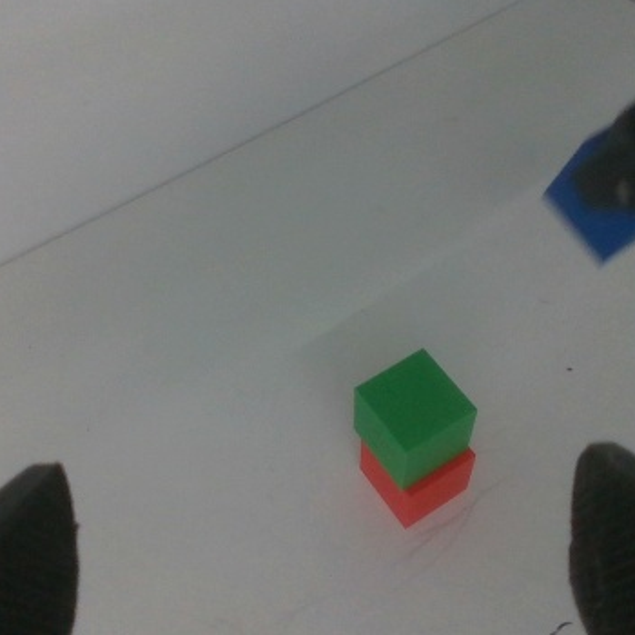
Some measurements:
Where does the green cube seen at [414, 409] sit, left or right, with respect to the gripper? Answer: Right, judging by the image.
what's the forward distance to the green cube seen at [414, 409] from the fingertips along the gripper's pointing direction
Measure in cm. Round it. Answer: Approximately 30 cm.
